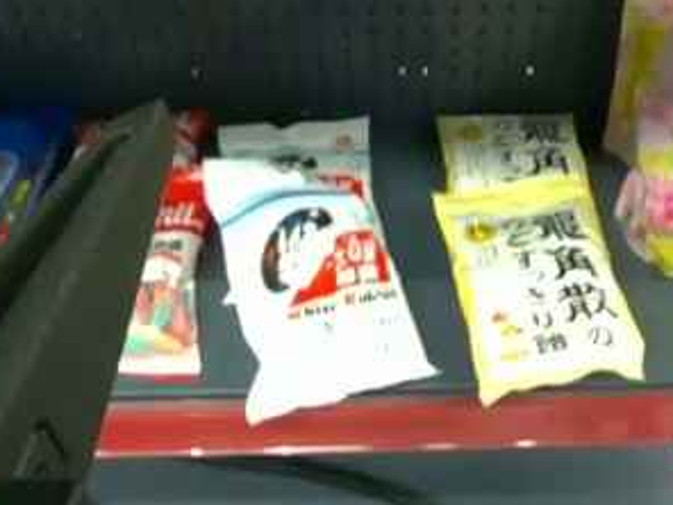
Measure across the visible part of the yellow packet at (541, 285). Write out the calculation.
Actual size ≈ 11.6 cm
Endpoints: (463, 304), (611, 269)
Apparent size = sqrt((611 - 463)^2 + (304 - 269)^2) = 152 px
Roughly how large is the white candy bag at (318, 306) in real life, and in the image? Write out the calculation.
Actual size ≈ 17.3 cm
Endpoints: (283, 169), (342, 398)
Apparent size = sqrt((342 - 283)^2 + (398 - 169)^2) = 236 px
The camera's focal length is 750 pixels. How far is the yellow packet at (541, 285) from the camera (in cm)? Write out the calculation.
Distance from the camera = focal length * actual size / apparent size = 750 * 11.6 / 152 = 57.2 cm
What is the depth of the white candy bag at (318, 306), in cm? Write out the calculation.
Distance from the camera = focal length * actual size / apparent size = 750 * 17.3 / 236 = 55.0 cm
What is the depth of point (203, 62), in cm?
64.4
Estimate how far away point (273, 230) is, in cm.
53.8
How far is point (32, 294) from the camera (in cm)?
8.7
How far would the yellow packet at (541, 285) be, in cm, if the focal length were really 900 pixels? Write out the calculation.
Distance from the camera = focal length * actual size / apparent size = 900 * 11.6 / 152 = 68.7 cm
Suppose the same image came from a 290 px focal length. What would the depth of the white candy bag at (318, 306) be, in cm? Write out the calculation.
Distance from the camera = focal length * actual size / apparent size = 290 * 17.3 / 236 = 21.3 cm
